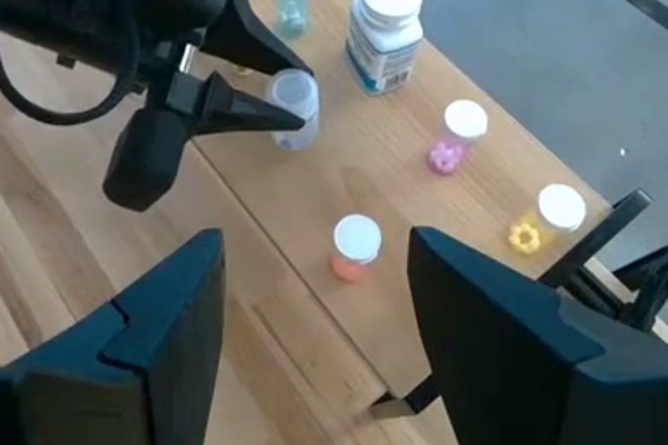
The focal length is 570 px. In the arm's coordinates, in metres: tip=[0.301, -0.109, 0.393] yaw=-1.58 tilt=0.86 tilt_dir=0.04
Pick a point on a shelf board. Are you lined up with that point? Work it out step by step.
Shelf board: at (296, 153)
Going straight down, the gripper lands at: (313, 413)
Offset right in the image: about -0.008 m
Offset up in the image: about 0.161 m
Image right, in the arm's axes = (cos(yaw), sin(yaw)) = (cos(-1.58), sin(-1.58)) = (-0.009, -1.000)
Image up, in the arm's axes = (-sin(yaw), cos(yaw)) = (1.000, -0.009)
Move = offset right * image right + offset up * image up = -0.008 * (-0.009, -1.000) + 0.161 * (1.000, -0.009) = (0.161, 0.007) m
Goal = tip + move = (0.301, -0.109) + (0.161, 0.007) = (0.462, -0.102) m
Length of the move = sqrt(0.161^2 + 0.007^2) = 0.161 m
Lined up (within 0.02 m)? 0.161 >= 0.02, so no
